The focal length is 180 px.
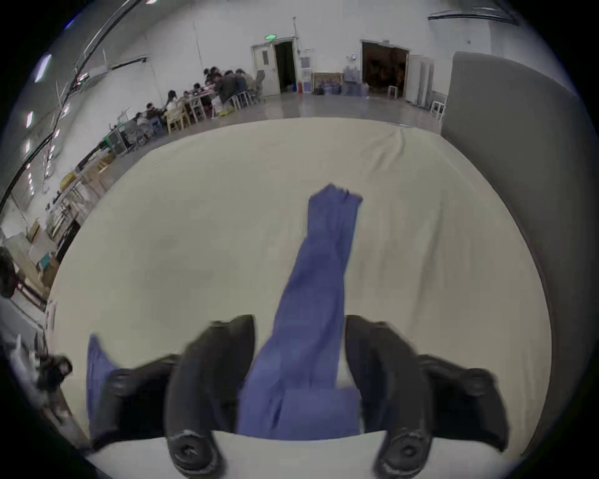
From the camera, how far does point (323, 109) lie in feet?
9.63

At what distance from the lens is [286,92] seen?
4.99 m

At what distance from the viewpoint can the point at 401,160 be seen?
44.3 cm

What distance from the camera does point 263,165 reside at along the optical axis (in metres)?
0.46

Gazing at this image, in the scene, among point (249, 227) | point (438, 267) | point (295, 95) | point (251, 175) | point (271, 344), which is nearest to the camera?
point (271, 344)

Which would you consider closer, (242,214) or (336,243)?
(336,243)

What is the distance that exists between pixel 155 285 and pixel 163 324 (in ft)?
0.27

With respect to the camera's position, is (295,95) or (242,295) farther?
(295,95)

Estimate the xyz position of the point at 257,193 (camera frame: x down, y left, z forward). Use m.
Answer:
(-0.103, 0.094, 0.384)

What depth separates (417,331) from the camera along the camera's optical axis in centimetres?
18.4

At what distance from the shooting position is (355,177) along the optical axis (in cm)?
39.1

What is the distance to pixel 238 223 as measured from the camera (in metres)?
0.33

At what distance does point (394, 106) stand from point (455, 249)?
5.26 m

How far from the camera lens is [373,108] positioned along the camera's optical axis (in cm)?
303.6

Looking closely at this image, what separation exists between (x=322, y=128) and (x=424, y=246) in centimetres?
60.7

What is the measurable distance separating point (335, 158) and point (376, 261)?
329 millimetres

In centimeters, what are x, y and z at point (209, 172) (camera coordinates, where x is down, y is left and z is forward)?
(-20.9, 28.0, 48.4)

